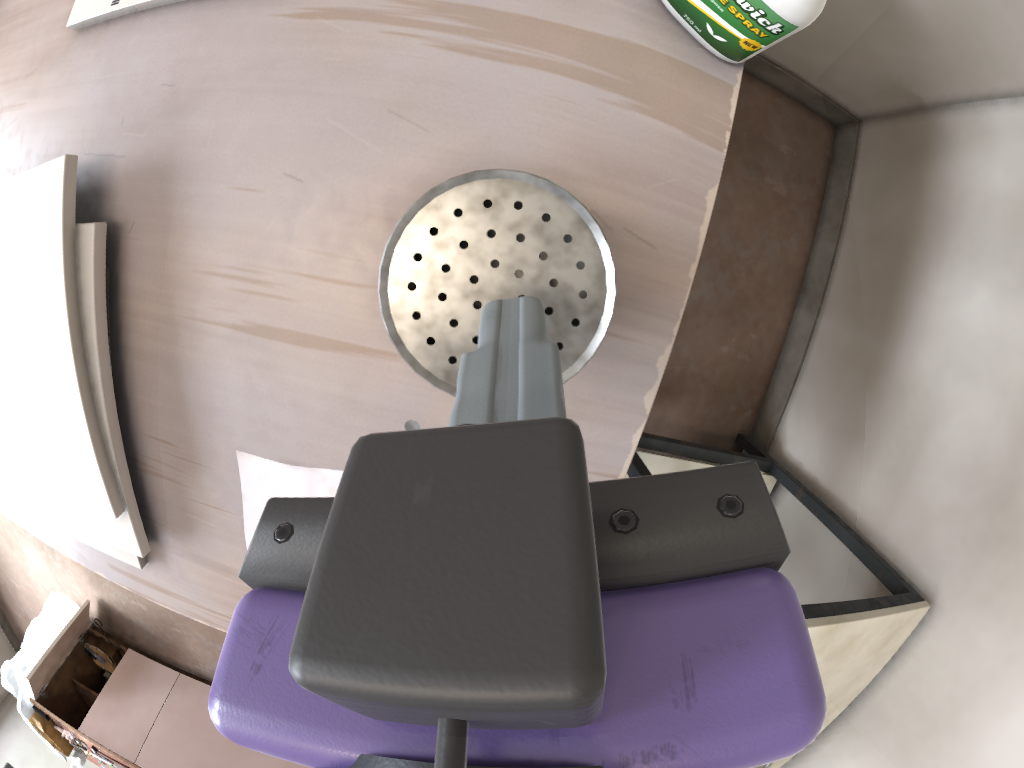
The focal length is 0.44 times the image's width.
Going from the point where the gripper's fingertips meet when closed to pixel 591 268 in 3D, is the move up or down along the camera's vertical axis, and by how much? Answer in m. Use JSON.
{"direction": "up", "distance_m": 0.036}

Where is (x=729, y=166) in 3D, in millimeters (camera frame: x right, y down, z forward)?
(576, -576, 1003)

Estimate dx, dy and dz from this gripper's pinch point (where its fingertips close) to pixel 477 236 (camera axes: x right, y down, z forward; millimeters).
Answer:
(-18, -49, 39)

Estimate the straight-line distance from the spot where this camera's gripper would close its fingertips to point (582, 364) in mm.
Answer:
68

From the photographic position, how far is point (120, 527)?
1.147 feet

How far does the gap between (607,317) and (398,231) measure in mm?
106

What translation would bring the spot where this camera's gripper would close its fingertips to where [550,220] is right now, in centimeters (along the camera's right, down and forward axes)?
(1.6, -5.6, 3.9)

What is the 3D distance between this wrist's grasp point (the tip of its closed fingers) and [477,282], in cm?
6.8

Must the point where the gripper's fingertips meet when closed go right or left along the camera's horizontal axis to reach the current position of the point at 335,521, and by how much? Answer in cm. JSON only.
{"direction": "left", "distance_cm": 2.3}

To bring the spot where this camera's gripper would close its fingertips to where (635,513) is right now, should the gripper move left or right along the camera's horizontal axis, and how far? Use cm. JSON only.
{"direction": "right", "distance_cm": 1.8}

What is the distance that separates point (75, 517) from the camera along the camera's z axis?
13.55 inches

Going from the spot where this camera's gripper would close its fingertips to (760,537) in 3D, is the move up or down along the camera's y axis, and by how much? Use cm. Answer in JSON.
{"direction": "down", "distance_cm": 4.2}

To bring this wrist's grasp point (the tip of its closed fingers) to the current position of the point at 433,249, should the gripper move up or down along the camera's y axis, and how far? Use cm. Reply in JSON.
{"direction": "up", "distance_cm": 4.3}

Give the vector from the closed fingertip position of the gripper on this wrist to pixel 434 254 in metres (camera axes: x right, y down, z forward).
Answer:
(-0.037, -0.041, 0.040)

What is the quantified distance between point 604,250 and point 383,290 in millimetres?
104

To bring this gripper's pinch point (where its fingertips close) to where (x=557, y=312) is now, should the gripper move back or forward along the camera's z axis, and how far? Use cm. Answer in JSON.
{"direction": "forward", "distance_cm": 5.2}

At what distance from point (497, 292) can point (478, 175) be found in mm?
55

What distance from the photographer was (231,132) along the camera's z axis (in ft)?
0.92

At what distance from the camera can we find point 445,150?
0.994 feet

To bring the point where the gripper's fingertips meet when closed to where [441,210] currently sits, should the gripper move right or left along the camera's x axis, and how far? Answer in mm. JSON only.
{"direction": "left", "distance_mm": 34}
